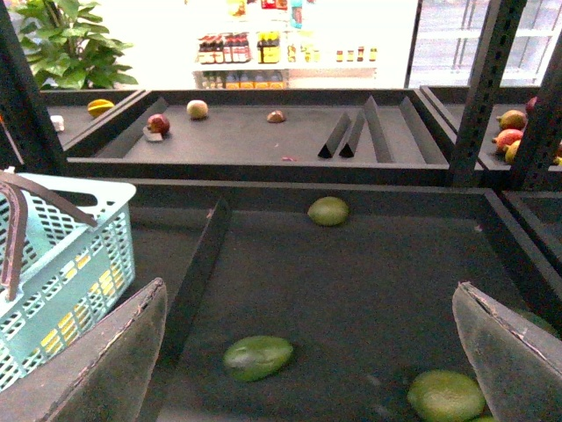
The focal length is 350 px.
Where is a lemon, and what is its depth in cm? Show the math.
Location: (328, 211)
Opposite edges: (308, 211), (349, 211)
Apparent size = 349 - 308 = 41 px
Real size ≈ 9.2 cm
Depth = focal length · real size / apparent size = 350 · 9.2 / 41 = 78.5 cm
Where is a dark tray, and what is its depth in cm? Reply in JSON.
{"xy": [357, 292], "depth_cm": 64.1}
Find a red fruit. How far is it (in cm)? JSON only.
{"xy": [159, 127], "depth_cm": 121.1}
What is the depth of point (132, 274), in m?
0.650
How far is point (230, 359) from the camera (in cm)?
48.7
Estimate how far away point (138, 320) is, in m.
0.081
